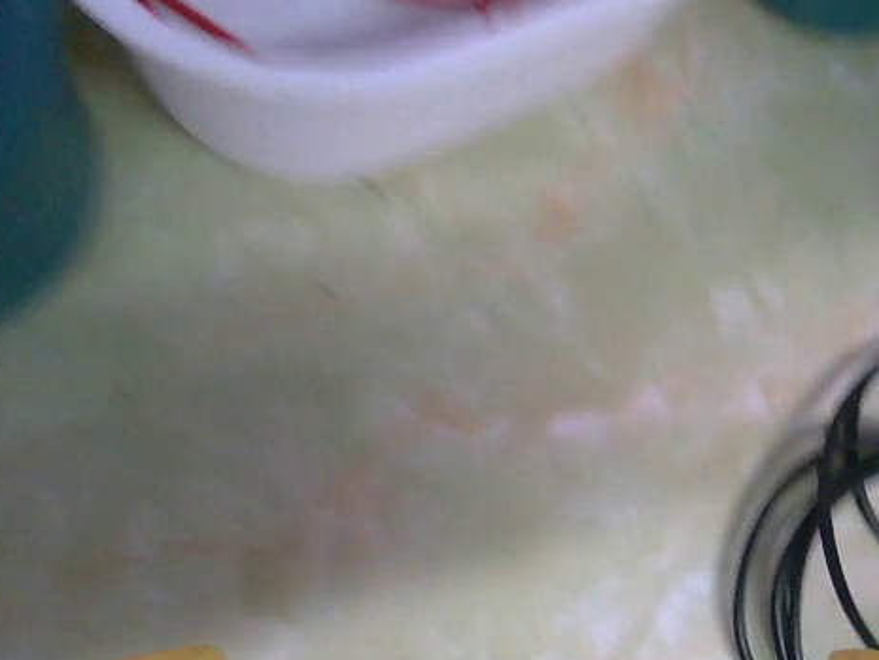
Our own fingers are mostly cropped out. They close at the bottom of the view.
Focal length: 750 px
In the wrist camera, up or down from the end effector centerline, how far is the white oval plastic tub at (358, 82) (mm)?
59 millimetres up in the wrist view.
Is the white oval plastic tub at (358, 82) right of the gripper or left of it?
It's left for the white oval plastic tub at (358, 82).
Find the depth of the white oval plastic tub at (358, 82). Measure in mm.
126 millimetres, roughly.
